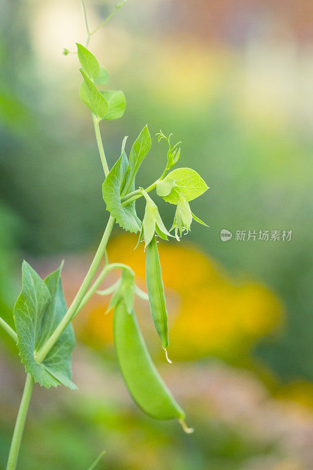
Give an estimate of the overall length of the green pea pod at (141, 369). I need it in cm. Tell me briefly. About 6.5 cm, I think.
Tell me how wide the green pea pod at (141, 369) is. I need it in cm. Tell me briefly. That'd be about 1.5 cm.
